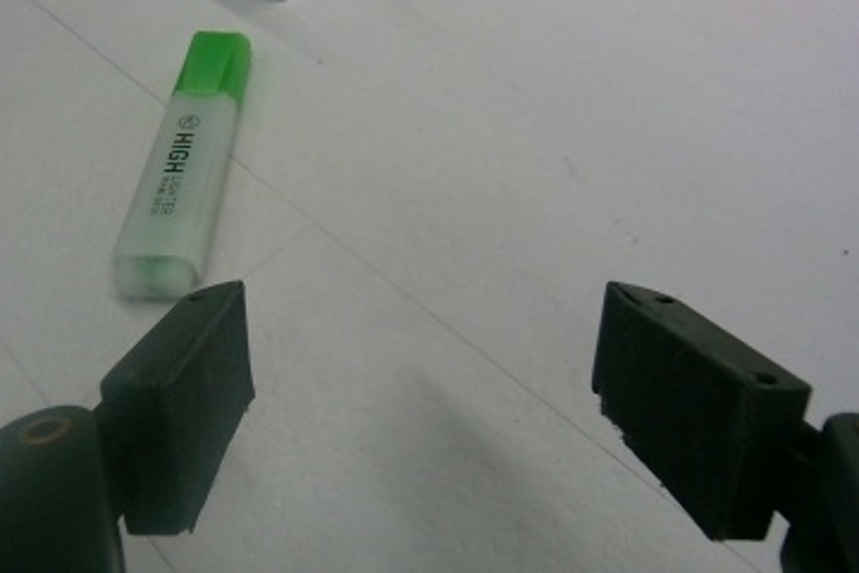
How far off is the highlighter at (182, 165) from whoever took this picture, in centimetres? It's roughly 16.6 centimetres from the lens.
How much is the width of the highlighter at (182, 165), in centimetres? Close to 2.5 centimetres.
